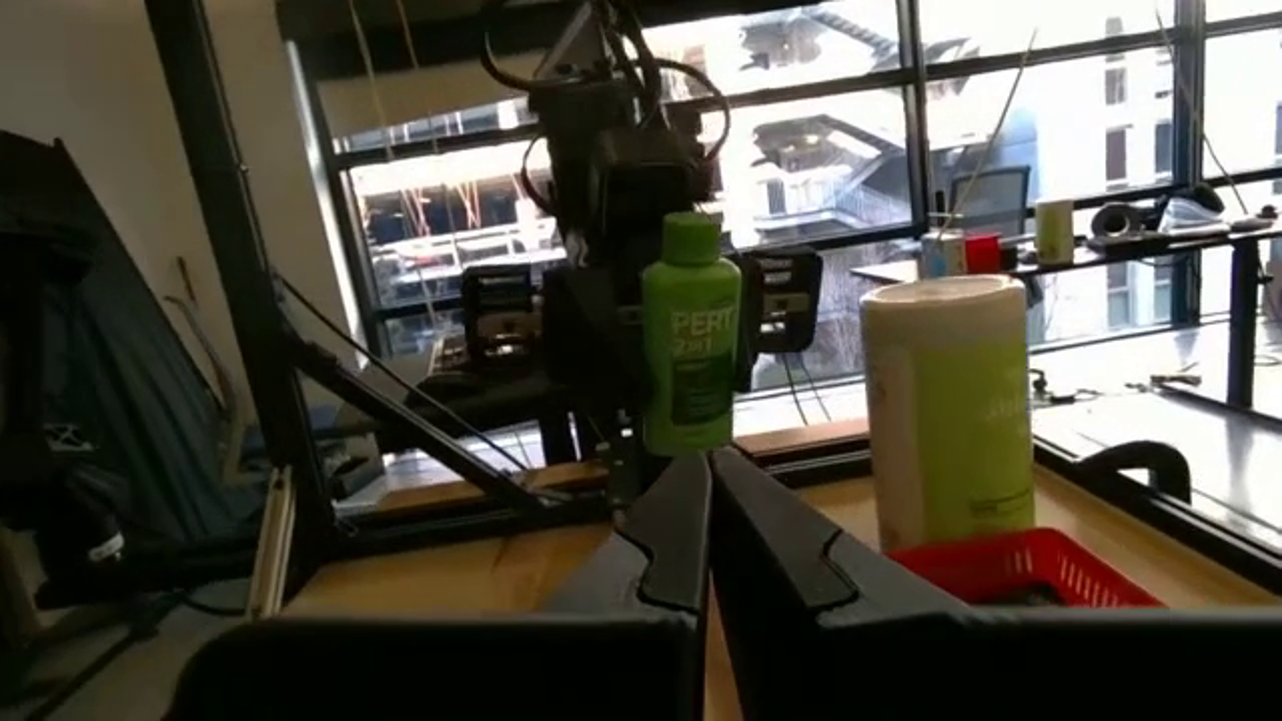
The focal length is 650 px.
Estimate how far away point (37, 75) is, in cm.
242.7
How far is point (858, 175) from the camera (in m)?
3.330
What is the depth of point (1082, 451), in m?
0.592
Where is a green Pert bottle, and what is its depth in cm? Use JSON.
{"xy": [692, 281], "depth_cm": 23.4}
